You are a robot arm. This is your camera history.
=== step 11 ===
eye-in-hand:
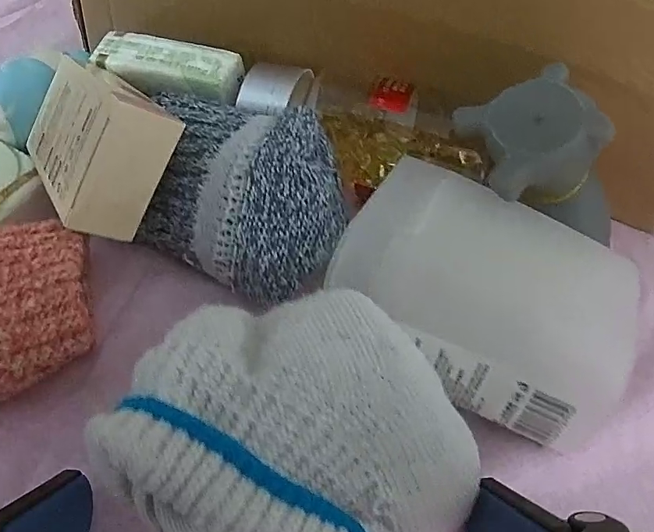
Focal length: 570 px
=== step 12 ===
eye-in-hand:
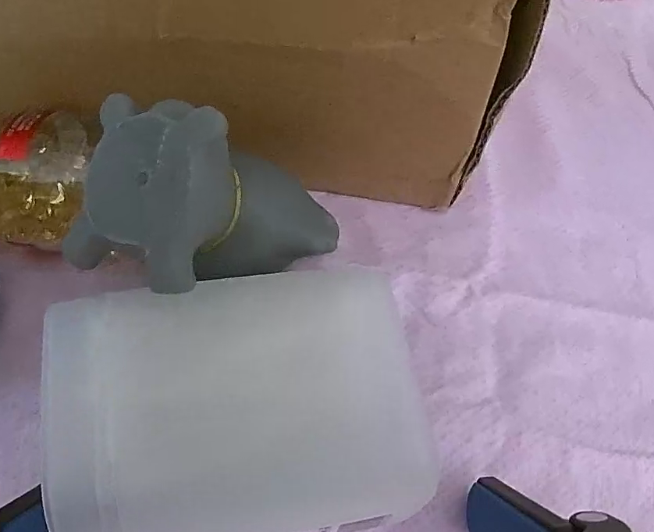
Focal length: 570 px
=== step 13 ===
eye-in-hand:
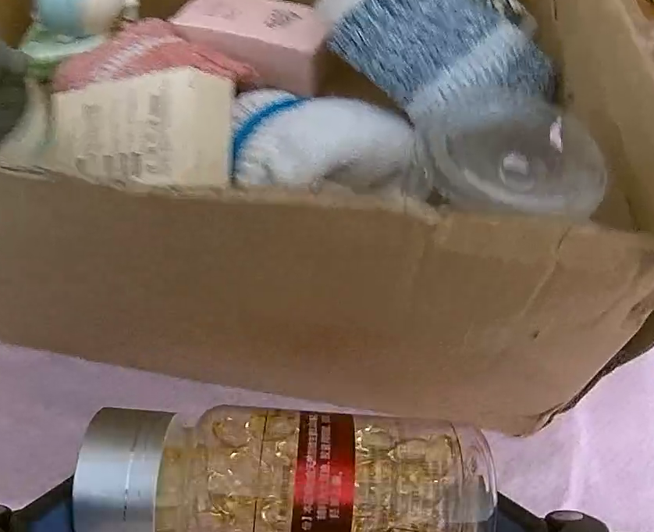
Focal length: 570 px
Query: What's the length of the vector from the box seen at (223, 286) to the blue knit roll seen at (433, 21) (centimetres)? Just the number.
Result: 13.7
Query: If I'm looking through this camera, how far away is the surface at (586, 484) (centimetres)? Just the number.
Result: 16.9
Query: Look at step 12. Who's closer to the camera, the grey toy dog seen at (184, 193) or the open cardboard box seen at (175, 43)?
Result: grey toy dog
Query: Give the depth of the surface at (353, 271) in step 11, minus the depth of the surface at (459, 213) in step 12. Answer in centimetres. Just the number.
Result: -6.3
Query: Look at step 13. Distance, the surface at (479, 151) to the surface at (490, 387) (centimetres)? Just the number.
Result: 6.8
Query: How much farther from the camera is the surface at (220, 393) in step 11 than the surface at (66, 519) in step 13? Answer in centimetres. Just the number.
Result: 2.1
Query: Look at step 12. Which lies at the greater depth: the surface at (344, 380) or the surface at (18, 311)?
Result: surface at (18, 311)
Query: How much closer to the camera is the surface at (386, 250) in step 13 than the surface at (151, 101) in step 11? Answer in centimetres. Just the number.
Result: 7.0
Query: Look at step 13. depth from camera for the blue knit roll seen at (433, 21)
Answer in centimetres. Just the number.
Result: 20.4
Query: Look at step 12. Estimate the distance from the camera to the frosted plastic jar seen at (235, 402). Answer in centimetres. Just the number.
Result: 10.8
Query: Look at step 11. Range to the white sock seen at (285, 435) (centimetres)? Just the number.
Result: 11.5
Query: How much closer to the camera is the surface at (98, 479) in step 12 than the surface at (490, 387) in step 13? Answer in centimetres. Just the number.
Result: 6.4
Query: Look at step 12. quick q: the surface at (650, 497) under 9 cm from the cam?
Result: No.
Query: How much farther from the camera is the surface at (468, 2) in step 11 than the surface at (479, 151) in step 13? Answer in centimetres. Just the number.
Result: 5.2
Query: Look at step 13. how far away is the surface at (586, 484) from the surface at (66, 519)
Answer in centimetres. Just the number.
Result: 15.7
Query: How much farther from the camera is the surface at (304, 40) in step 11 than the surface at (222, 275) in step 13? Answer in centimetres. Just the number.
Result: 8.3
